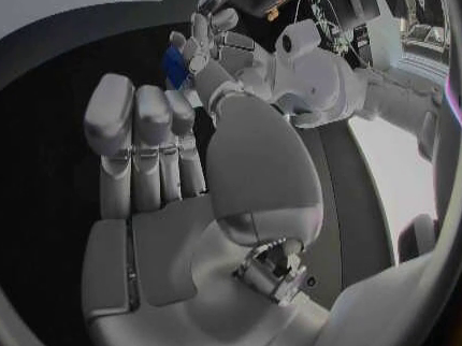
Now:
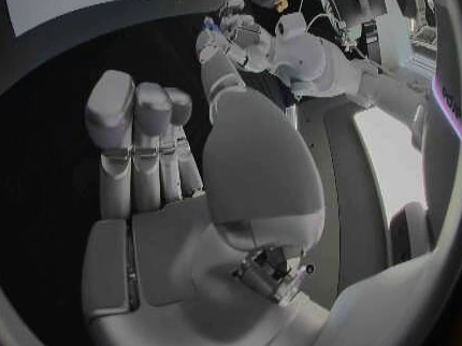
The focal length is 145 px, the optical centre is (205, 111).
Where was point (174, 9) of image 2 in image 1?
[155, 17]
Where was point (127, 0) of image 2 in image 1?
[89, 8]
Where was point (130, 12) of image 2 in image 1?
[99, 22]
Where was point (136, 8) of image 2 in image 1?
[107, 16]
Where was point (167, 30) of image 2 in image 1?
[152, 41]
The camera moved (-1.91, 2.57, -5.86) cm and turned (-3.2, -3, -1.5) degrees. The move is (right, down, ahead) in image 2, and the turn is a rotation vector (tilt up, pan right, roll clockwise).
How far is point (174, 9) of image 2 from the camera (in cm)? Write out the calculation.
Same point in image 1: (155, 17)
Lens distortion: too large to triangulate
Estimated depth ≈ 42.8 cm
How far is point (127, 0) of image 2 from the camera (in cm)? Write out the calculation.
Same point in image 1: (89, 8)
Lens distortion: too large to triangulate
Estimated depth ≈ 24.0 cm
